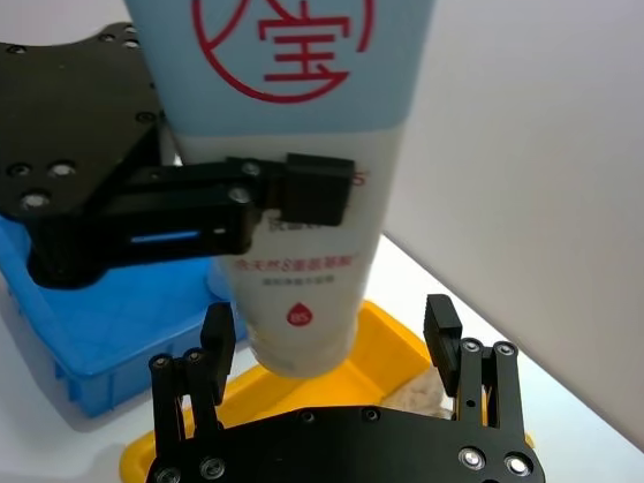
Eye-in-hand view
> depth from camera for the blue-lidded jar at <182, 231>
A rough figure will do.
No blue-lidded jar in view, so I can't say.
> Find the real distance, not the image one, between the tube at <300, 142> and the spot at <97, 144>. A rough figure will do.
2 inches
